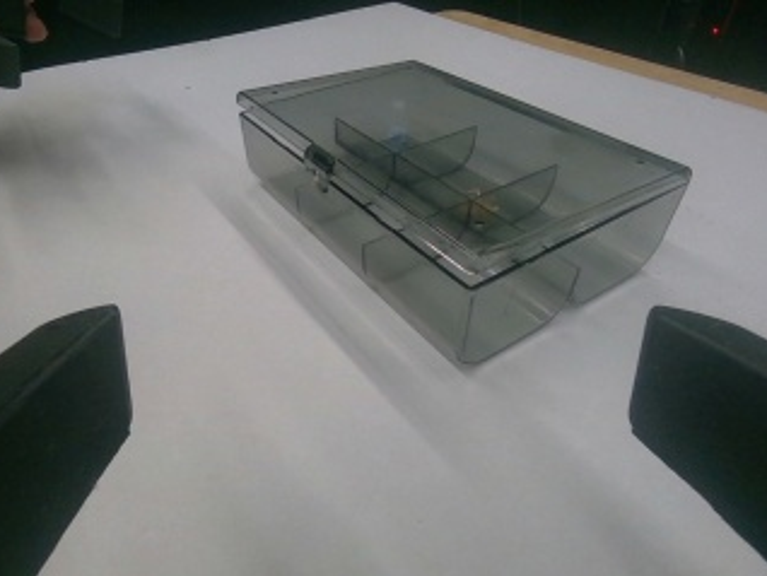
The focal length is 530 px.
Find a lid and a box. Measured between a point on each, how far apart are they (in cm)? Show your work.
Lid: pixel (473, 172), depth ≈ 30.9 cm
Box: pixel (490, 210), depth ≈ 25.2 cm
Difference across the image ≈ 3.2 cm
Depth difference = 30.9 - 25.2 = 5.7 cm
Total distance = sqrt(difference across the image^2 + depth difference^2) = sqrt(3.2^2 + 5.7^2) = 6.5 cm
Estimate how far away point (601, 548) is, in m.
0.147
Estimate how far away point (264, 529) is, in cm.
15.5
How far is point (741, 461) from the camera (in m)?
0.070
